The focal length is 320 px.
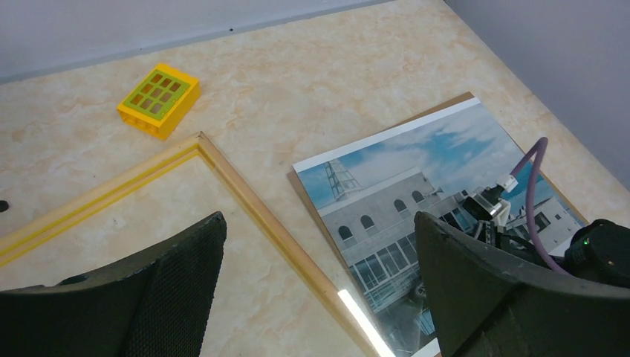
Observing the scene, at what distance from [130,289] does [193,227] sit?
49 millimetres

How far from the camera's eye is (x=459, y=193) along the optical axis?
50.0cm

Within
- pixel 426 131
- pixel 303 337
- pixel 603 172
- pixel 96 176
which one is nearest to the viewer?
pixel 303 337

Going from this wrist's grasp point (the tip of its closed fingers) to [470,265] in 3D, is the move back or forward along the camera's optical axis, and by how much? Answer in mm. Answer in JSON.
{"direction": "back", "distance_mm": 57}

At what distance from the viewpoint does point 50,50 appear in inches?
18.00

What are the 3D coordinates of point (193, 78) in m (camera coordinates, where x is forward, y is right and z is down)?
(0.460, -0.182, -0.144)

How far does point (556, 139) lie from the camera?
0.61 m

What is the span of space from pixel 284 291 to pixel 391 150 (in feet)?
0.89

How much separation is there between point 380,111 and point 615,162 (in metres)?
0.49

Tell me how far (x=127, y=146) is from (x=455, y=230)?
441mm

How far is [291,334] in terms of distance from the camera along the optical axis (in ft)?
1.20

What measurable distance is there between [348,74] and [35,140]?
18.34 inches

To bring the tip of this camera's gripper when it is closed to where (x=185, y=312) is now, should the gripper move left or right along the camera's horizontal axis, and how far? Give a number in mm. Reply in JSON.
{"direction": "left", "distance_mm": 44}

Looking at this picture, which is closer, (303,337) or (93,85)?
(303,337)

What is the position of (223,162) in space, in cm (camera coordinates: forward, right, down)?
(43.3, -13.1, -2.2)

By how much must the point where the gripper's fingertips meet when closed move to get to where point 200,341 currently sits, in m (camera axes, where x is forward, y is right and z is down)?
(-0.032, -0.044, 0.040)

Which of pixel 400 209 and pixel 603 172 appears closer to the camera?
pixel 400 209

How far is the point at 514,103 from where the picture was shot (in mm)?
632

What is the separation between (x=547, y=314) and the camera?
0.06 m

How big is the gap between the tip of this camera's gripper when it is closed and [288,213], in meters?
0.29

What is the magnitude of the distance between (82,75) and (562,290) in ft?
1.92

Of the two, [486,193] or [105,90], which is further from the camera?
[105,90]

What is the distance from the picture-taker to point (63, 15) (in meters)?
0.43

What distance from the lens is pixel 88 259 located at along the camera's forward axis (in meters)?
0.36

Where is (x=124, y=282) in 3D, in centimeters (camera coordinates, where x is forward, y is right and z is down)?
(7.1, -4.4, 2.3)

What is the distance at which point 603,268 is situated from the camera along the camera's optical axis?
296 millimetres

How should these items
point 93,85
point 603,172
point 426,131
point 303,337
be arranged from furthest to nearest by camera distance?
point 603,172 → point 426,131 → point 93,85 → point 303,337
